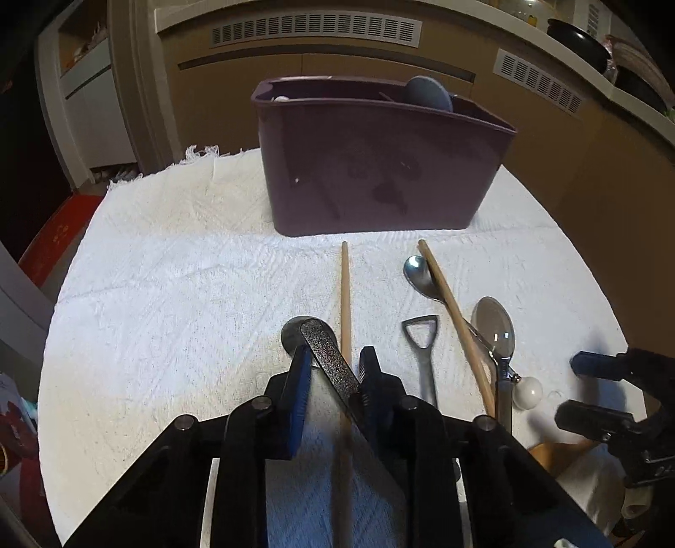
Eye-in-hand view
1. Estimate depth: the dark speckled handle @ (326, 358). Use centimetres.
13.9 centimetres.
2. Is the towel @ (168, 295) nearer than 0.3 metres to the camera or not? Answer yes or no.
Yes.
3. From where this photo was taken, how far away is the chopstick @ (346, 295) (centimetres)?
16.6 centimetres.
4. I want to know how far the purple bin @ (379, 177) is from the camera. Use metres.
0.160 metres.
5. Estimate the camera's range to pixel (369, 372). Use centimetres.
11.2 centimetres.
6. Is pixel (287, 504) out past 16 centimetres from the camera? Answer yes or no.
No.
